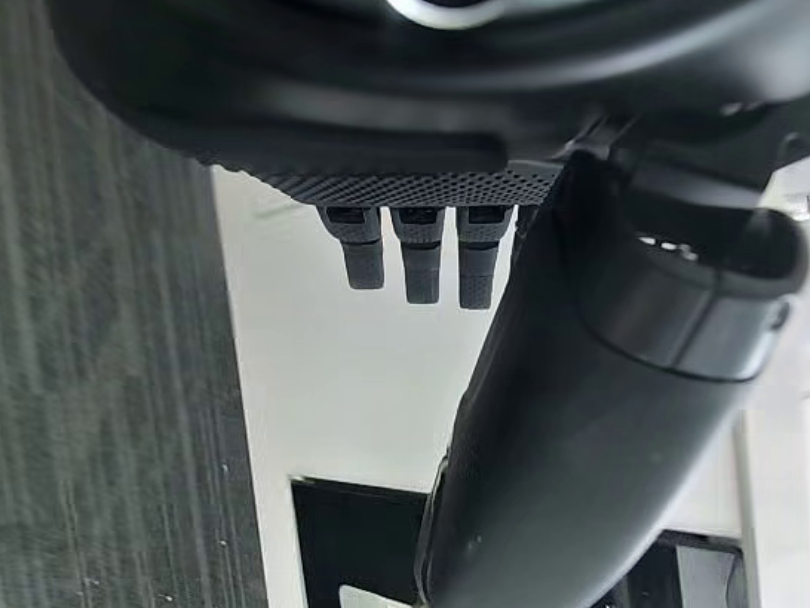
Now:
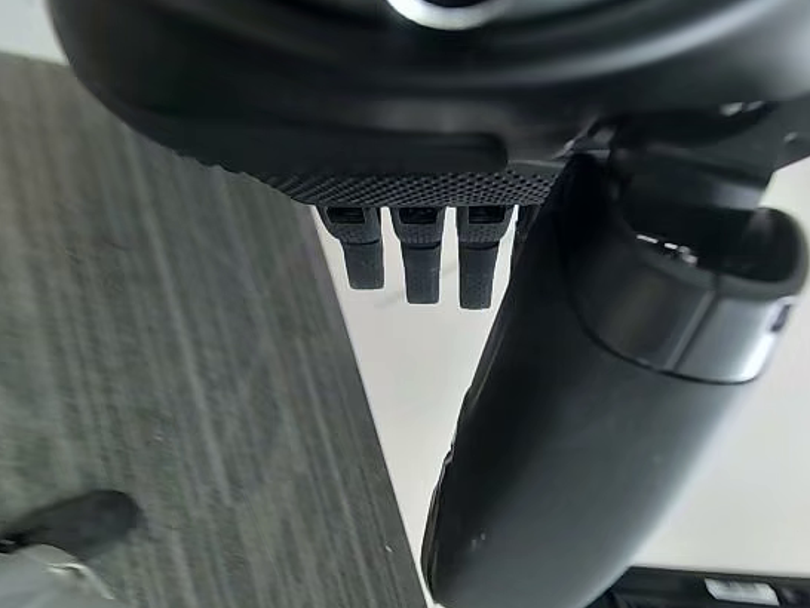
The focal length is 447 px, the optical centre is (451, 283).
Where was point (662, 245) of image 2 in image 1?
on the gripper
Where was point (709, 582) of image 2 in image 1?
hidden
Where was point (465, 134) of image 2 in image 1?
on the gripper
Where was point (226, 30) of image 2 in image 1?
on the gripper
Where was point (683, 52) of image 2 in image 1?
on the gripper
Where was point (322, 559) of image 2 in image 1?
[145, 466]
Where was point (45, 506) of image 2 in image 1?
out of view
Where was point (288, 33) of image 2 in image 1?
on the gripper
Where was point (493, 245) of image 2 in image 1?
on the gripper
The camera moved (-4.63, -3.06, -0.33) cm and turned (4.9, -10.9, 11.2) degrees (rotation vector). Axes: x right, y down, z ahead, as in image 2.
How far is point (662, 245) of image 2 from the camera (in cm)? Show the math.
Match in image 1: it moves with the camera, so can't triangulate
Estimated depth ≈ 5.1 cm
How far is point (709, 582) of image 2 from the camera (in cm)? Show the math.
Match in image 1: hidden, so can't triangulate
Estimated depth ≈ 41.6 cm
